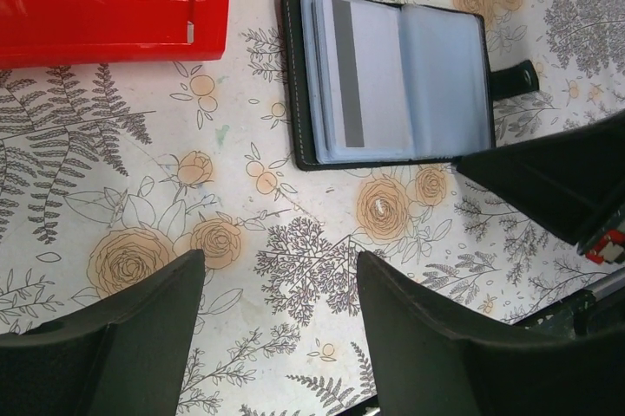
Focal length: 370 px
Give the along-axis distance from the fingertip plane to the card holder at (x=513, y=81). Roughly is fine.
Looks like 15 cm.
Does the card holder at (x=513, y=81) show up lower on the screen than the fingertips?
No.
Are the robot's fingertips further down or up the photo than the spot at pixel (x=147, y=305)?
In the photo, the robot's fingertips appear further up.
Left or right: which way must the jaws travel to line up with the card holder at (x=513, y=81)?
It's right for the card holder at (x=513, y=81).
